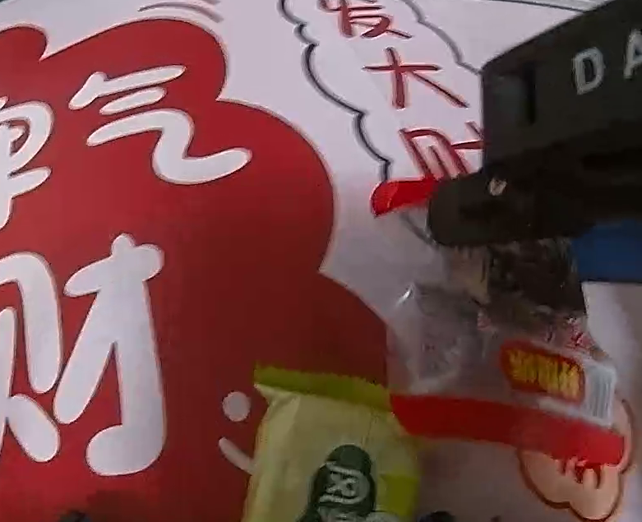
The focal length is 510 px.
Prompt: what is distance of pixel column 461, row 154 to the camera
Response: 190 millimeters.

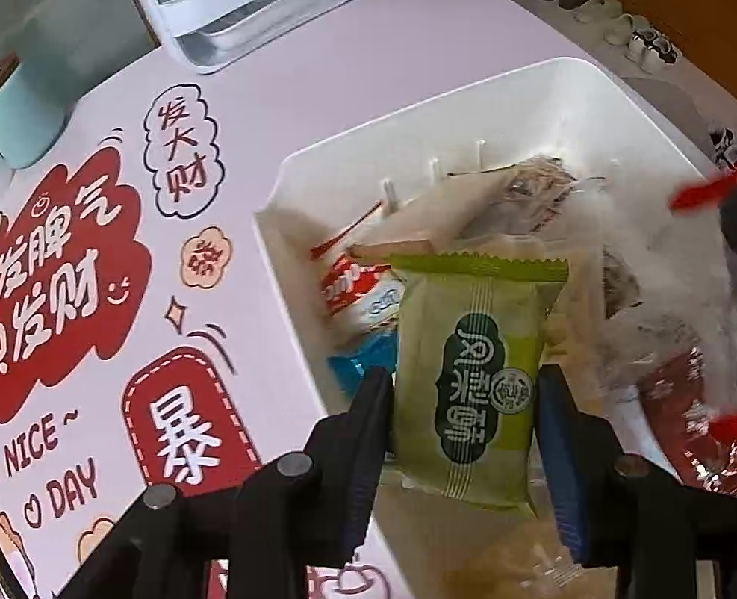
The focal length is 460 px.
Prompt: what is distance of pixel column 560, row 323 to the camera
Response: 198 millimeters.

